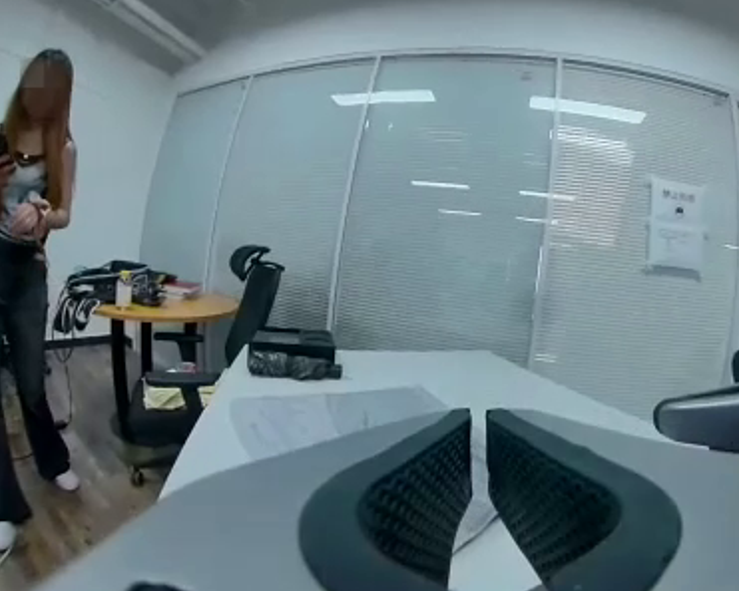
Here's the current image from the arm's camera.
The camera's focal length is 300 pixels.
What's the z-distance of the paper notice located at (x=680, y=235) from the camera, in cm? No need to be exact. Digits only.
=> 92
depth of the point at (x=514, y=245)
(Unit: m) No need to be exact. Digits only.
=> 1.29
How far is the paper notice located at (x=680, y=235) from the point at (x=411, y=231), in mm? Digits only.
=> 1388
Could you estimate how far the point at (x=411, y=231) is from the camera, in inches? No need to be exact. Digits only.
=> 59
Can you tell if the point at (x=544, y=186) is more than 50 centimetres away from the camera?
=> yes
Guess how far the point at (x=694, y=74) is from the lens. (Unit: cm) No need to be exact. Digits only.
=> 76
